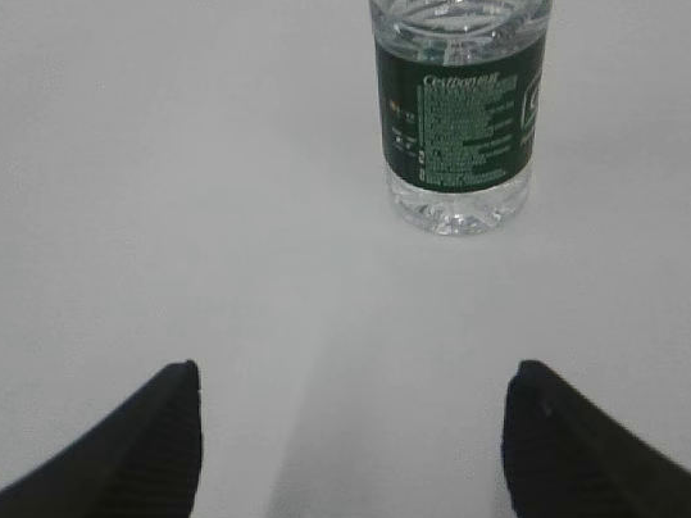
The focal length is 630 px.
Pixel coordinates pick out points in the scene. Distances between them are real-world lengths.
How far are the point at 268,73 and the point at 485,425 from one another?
0.237 meters

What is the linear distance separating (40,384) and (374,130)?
7.14 inches

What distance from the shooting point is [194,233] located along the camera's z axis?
10.66 inches

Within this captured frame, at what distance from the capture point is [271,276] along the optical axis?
0.817ft

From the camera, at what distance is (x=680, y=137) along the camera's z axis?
0.903 feet

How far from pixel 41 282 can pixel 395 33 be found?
174 mm

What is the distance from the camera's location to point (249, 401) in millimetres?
211

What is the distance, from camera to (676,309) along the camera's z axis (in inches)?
8.46

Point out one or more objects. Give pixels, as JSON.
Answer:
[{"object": "Yibao mineral water", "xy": [463, 92]}]

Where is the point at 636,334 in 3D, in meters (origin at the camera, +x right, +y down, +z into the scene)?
(0.097, 0.025, 0.211)

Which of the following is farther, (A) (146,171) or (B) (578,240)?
(A) (146,171)

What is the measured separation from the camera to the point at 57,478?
0.078 m

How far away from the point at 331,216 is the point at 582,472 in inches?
7.55

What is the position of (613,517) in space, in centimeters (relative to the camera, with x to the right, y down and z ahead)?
(3.3, 3.2, 7.7)

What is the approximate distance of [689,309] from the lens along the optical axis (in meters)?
0.214

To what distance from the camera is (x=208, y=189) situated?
291 millimetres

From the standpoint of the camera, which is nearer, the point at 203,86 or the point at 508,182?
the point at 508,182

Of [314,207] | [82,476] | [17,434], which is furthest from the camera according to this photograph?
[314,207]
